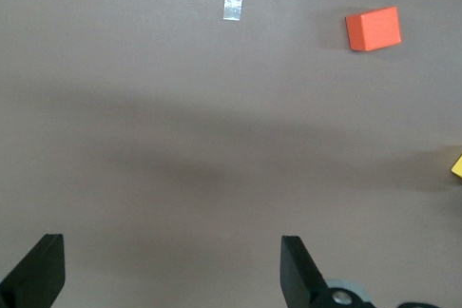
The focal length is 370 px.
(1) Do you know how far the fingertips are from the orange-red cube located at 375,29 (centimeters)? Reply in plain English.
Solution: 43.4 cm.
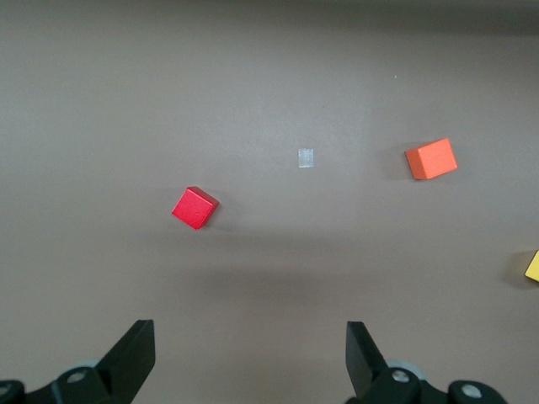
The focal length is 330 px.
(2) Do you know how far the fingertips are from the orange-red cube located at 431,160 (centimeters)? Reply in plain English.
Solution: 43.0 cm.
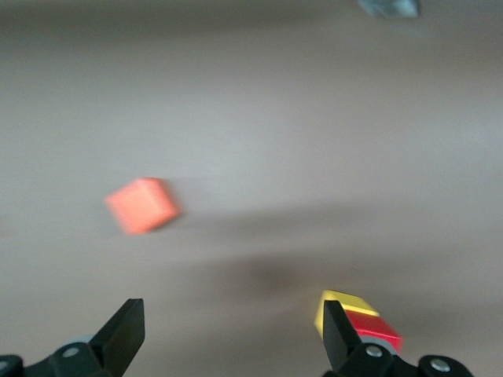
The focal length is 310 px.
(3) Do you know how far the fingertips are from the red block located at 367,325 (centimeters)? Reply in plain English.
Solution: 21.9 cm.
